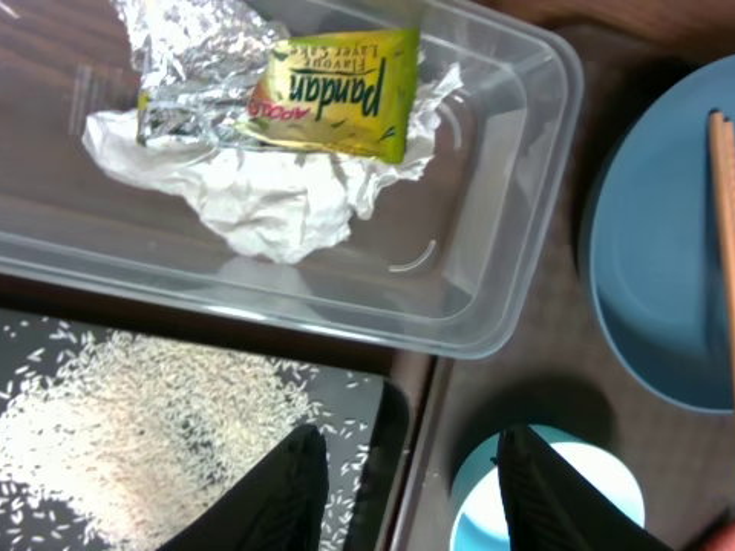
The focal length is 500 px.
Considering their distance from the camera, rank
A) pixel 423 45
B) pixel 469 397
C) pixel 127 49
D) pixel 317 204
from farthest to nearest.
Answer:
pixel 469 397 → pixel 127 49 → pixel 317 204 → pixel 423 45

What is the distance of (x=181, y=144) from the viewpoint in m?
0.243

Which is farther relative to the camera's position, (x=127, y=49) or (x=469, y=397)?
(x=469, y=397)

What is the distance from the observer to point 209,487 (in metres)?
0.303

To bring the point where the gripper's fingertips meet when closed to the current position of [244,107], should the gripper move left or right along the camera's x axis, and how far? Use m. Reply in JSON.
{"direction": "left", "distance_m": 0.059}

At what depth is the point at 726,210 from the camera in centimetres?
27.8

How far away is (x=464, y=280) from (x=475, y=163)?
0.234 ft

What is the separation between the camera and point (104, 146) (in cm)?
24.8

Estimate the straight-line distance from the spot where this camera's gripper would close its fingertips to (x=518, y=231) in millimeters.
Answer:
137

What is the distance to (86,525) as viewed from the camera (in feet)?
0.988

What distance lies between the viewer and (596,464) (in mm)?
277

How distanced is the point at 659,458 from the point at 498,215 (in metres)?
0.236

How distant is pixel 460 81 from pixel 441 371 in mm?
167

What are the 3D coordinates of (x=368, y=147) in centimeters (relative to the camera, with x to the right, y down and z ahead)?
(0.1, -5.3, 20.6)

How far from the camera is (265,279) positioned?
27.6 centimetres

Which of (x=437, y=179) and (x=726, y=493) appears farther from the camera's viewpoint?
(x=726, y=493)

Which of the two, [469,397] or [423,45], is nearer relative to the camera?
[423,45]

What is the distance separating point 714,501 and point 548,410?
160 mm

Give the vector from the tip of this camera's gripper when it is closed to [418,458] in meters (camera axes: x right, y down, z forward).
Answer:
(0.026, 0.082, 0.219)

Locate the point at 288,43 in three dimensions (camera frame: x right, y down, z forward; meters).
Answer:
(-0.033, -0.099, 0.215)

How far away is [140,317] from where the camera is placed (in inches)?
11.19

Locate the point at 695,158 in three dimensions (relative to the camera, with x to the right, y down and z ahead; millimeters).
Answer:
(205, -73, 293)

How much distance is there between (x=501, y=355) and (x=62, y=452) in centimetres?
26.0

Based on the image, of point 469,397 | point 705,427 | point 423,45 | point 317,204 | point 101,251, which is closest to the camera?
point 423,45

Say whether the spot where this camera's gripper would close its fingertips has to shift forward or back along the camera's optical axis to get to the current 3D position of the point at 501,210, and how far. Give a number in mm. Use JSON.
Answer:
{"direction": "forward", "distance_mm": 134}

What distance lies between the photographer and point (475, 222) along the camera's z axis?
10.24 inches

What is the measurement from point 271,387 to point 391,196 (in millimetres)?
131
